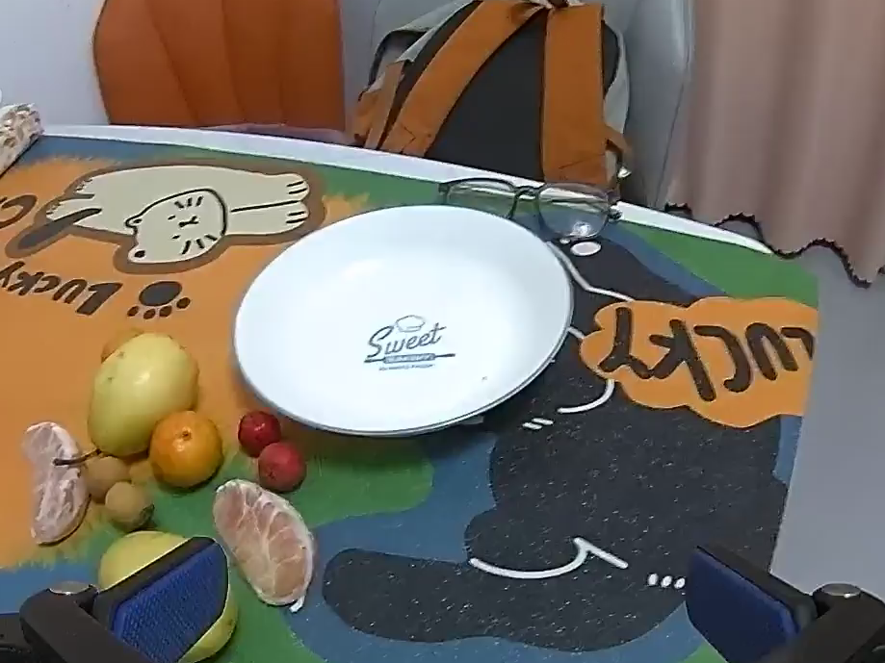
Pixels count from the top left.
Operator: To tow the peeled pomelo wedge located at (263, 534) further from the centre of the photo, which side of it should the rope be tied to, left or right?
Robot: left
Operator: If the picture stays fixed, which way must the frame move to put the peeled pomelo wedge located at (263, 534) in the centre, left or right?
Robot: left
